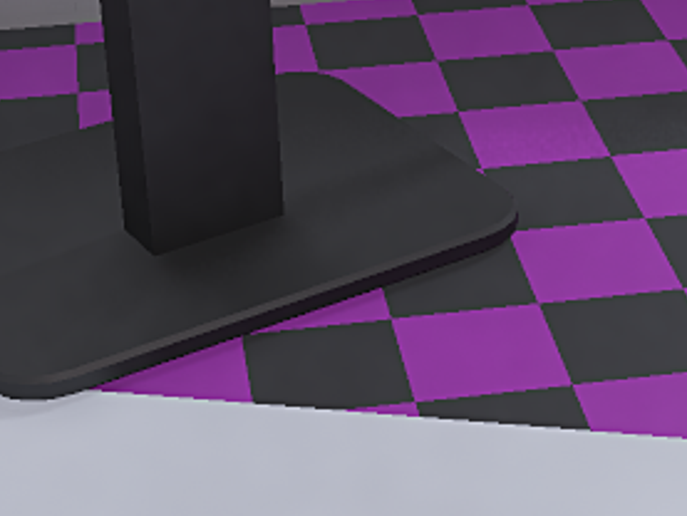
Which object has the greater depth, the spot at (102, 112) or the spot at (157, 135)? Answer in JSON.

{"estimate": "spot at (102, 112)"}

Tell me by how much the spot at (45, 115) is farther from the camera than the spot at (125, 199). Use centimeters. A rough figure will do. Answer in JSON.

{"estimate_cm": 12}

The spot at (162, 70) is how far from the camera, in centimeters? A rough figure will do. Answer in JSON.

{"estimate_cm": 71}

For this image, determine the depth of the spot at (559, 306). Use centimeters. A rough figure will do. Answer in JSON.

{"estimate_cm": 72}

